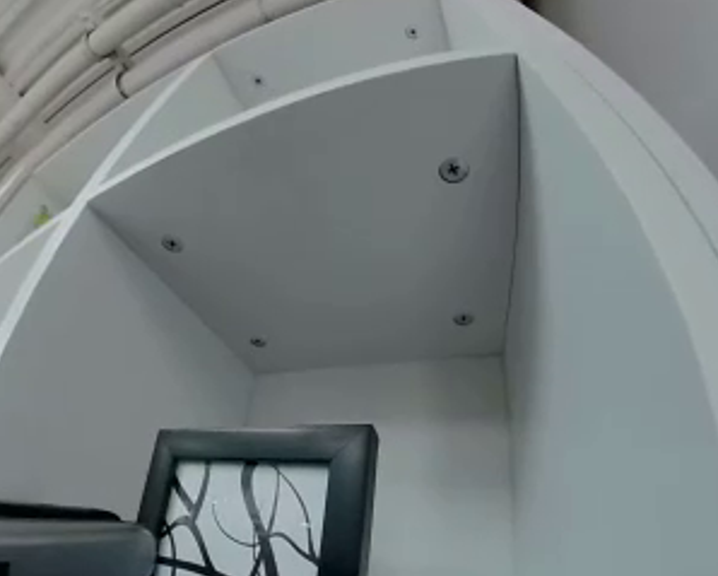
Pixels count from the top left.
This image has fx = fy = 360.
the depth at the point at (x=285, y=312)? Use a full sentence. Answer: From the viewpoint of this photo, the point at (x=285, y=312) is 29.3 centimetres away.
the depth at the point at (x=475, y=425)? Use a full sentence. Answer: In this image, the depth of the point at (x=475, y=425) is roughly 28.4 centimetres.
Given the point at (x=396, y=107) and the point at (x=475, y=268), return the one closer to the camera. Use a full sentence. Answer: When the point at (x=396, y=107) and the point at (x=475, y=268) are compared by distance to the camera, the closer is the point at (x=396, y=107).
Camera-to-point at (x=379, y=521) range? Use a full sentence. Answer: The z-distance from the camera to the point at (x=379, y=521) is 24.7 centimetres.
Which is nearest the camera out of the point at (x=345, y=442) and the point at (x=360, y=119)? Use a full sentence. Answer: Between the point at (x=345, y=442) and the point at (x=360, y=119), the one more in the foreground is the point at (x=345, y=442).
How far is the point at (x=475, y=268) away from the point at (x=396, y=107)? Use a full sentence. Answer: The point at (x=396, y=107) lies at a distance from the point at (x=475, y=268) of about 11.7 centimetres.
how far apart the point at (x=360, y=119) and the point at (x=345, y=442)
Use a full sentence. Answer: The segment joining the point at (x=360, y=119) and the point at (x=345, y=442) has a length of 14.8 centimetres.
